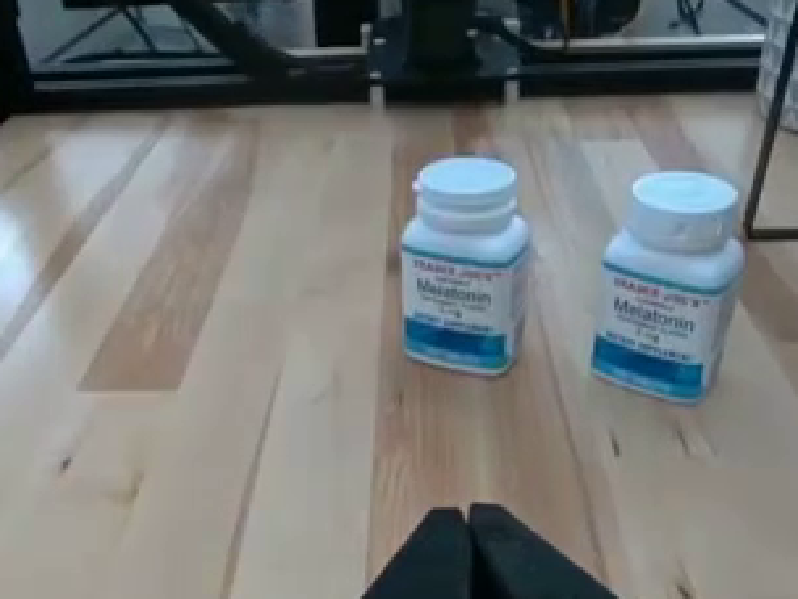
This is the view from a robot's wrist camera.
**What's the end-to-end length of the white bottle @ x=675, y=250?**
A ruler laid along the white bottle @ x=675, y=250 would read about 88 mm.

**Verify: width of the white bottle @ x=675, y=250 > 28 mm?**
Yes

